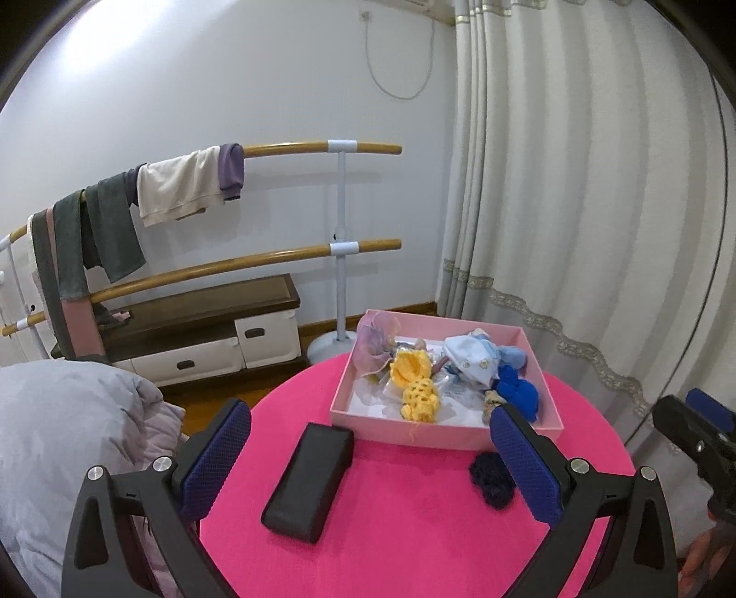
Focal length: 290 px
Since the dark navy knit ball won't move, the low cabinet seen at [198, 331] must go to the right in the image to meet it.
the depth move for the light blue doll garment seen at [474, 357] to reach the black padded case seen at [308, 481], relative to the camera, is closer
direction to move the dark navy knit ball to reach the black padded case seen at [308, 481], left or right: left
For the low cabinet seen at [198, 331] to get to the lilac pouch, it must be dragged across the image to the right.
Vertical direction of the light blue doll garment seen at [474, 357] from the black padded case seen at [308, 481] in the frame: up
Which way the low cabinet seen at [198, 331] moves to reach the light blue doll garment seen at [474, 357], left or right in the image: right.
